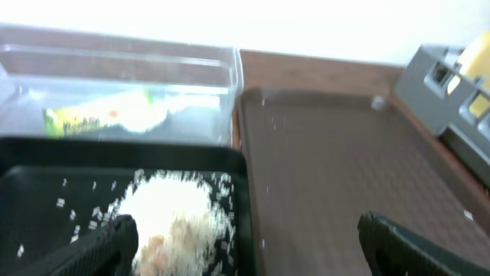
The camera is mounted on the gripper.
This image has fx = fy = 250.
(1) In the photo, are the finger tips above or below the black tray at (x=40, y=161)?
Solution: below
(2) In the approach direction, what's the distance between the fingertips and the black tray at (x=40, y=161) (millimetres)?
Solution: about 165 mm
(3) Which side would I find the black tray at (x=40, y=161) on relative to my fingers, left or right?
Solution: left
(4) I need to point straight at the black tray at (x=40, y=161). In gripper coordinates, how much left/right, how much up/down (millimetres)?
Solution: left: 231 mm, down: 72 mm
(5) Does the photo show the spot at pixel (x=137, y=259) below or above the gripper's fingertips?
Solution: below
